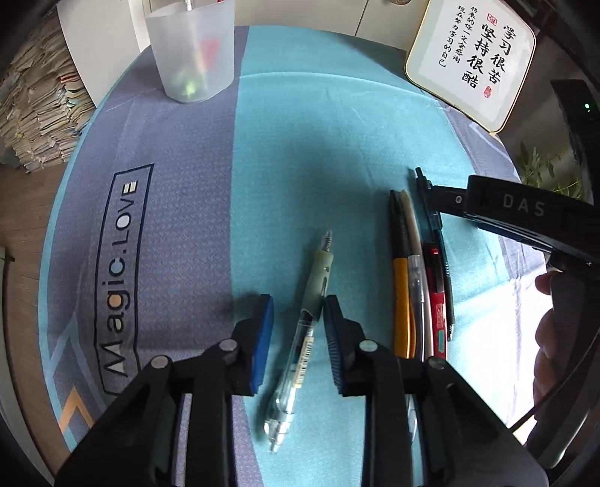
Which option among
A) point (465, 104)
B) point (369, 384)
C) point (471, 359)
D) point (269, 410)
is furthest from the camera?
point (465, 104)

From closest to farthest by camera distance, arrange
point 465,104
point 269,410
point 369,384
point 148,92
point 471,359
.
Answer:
point 369,384, point 269,410, point 471,359, point 148,92, point 465,104

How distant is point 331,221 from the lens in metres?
0.150

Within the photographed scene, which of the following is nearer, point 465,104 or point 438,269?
point 438,269

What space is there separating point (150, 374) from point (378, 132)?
0.231 m

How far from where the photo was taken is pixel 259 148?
159 mm

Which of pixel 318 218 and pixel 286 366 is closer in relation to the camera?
pixel 286 366

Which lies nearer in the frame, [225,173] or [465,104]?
[225,173]

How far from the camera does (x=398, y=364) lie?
2.64 inches

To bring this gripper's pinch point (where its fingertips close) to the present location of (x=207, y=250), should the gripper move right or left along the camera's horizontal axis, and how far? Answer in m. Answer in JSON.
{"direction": "left", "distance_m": 0.057}

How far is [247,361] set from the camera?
73mm

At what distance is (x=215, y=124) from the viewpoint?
161 mm

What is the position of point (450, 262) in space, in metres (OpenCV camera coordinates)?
(0.120, 0.014, 0.157)

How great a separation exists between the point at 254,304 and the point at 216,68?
0.647 ft

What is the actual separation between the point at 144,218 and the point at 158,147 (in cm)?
6.4

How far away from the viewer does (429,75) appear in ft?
0.707

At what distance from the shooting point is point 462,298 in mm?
149

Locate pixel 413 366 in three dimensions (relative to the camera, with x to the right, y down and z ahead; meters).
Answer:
(0.042, 0.046, 0.071)

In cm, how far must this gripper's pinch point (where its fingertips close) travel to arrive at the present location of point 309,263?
2.5

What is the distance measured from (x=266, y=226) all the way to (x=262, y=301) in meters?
0.050

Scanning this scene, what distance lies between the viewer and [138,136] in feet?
0.485

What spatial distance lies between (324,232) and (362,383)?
0.321 feet

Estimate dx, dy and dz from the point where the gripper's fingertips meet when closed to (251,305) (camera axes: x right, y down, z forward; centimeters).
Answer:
(-2.9, 0.0, -0.5)

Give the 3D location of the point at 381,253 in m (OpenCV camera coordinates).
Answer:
(0.054, 0.006, 0.149)

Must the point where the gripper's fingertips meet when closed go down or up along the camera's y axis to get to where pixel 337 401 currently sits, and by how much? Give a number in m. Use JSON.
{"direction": "down", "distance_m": 0.060}

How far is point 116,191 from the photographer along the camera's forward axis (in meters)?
0.130

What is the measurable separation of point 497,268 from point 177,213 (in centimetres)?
27.9
